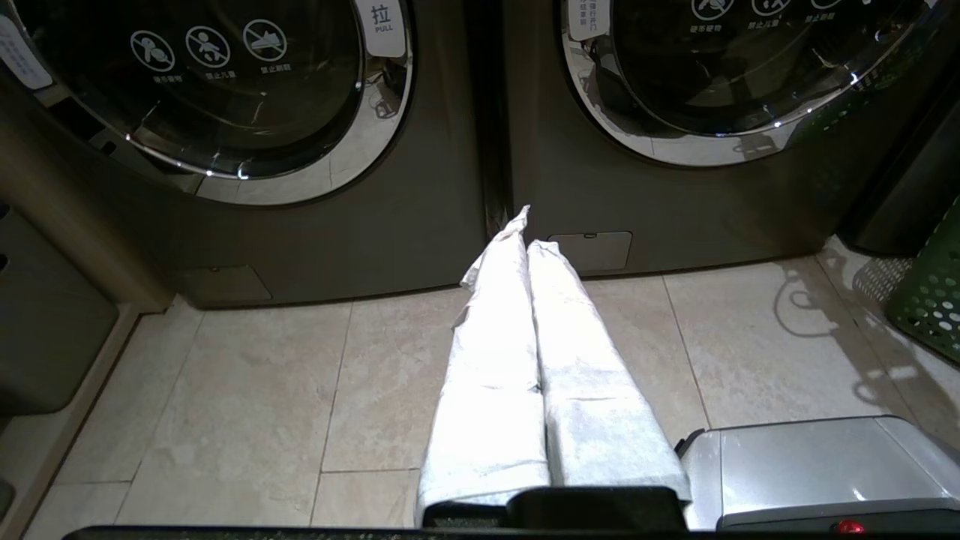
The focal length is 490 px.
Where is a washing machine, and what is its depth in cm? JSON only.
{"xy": [711, 113], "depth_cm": 75.5}
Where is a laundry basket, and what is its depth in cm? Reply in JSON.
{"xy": [925, 301], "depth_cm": 85.7}
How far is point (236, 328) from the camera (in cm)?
106.3
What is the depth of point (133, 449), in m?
0.915
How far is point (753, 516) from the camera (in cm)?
52.1
